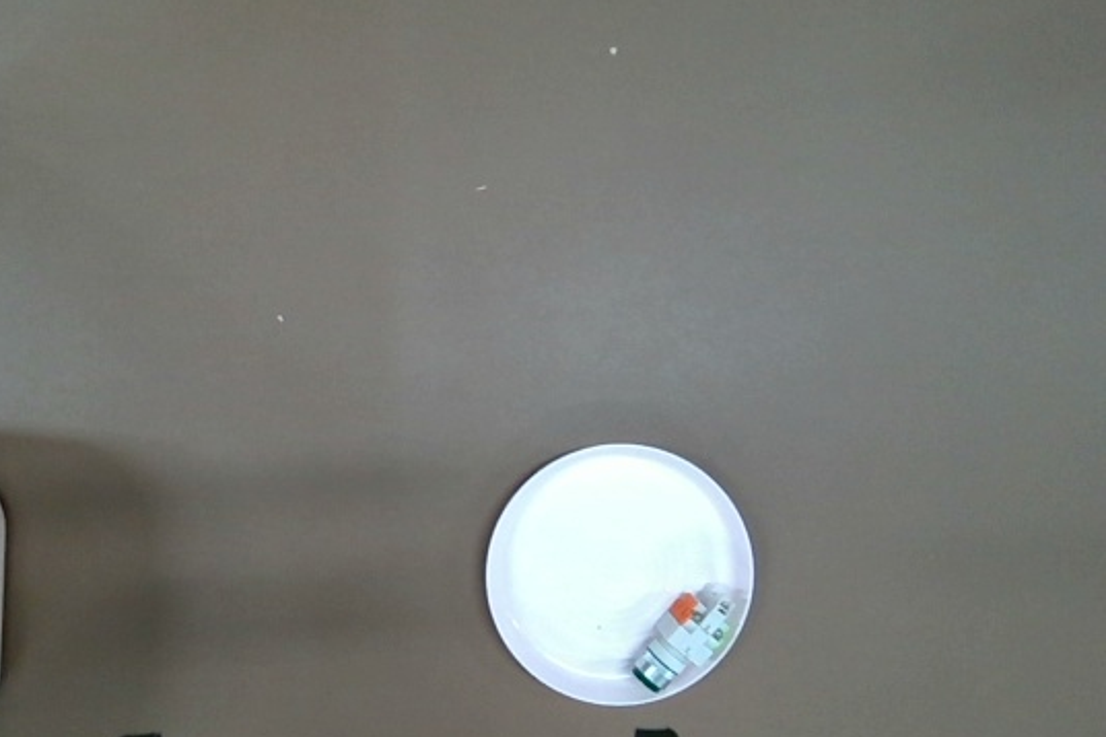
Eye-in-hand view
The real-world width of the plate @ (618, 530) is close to 18.5 cm.
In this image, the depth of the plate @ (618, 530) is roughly 56.2 cm.
